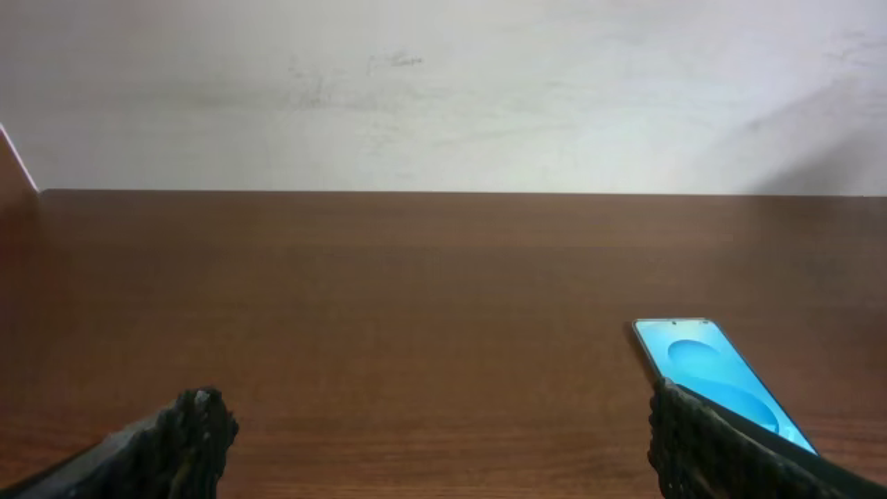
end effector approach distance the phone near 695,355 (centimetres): 19.9
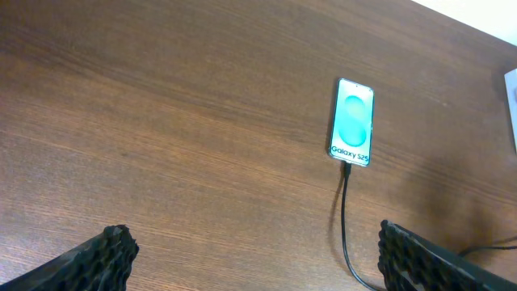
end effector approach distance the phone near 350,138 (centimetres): 31.3
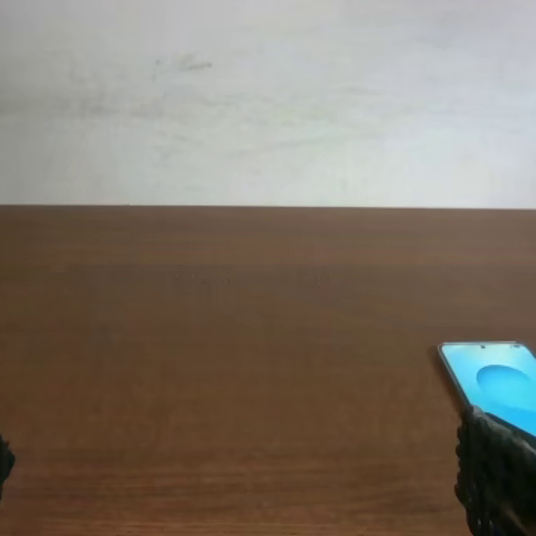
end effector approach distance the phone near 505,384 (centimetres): 19.7
